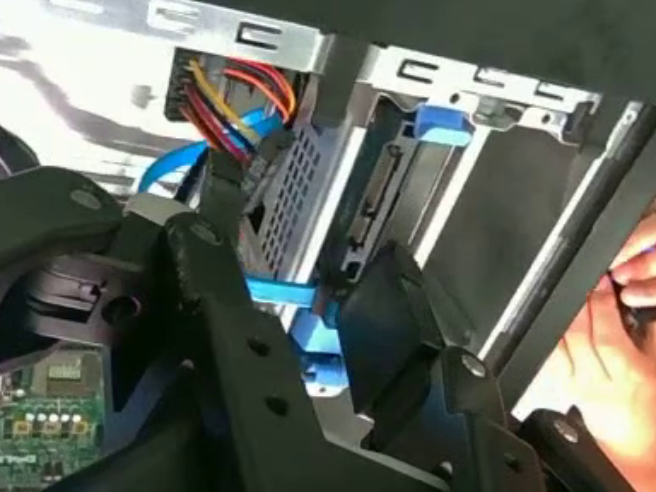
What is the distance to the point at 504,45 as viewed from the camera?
0.190 metres

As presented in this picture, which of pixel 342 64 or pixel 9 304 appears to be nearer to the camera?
pixel 9 304

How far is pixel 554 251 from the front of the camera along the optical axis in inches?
9.99

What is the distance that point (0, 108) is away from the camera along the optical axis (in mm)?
322

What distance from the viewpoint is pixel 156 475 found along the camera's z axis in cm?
7.0

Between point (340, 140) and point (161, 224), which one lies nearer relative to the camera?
point (161, 224)

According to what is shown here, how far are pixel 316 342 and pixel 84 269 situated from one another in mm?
166

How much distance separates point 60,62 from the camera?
1.049 feet

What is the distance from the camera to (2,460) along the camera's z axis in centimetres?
43.0

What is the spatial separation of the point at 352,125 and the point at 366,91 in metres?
0.012

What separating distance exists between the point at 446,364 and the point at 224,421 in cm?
5.6

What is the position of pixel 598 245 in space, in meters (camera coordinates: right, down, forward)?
(0.094, 0.000, 0.249)

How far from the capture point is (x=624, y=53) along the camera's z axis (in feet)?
0.672

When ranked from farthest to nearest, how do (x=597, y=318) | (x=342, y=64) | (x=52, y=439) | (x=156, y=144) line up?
(x=597, y=318)
(x=52, y=439)
(x=156, y=144)
(x=342, y=64)

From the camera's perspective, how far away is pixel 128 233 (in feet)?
0.349

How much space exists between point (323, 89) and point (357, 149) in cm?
4.3

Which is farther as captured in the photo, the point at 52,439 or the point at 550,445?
the point at 52,439

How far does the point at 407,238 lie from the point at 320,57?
3.40 inches

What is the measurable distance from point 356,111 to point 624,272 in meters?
0.335

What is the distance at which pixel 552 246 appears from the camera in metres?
0.252

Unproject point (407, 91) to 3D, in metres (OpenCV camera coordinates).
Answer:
(0.022, -0.043, 0.194)

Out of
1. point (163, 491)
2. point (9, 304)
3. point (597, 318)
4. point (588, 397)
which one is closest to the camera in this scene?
point (163, 491)

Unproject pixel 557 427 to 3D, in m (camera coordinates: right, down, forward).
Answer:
(0.038, 0.031, 0.117)
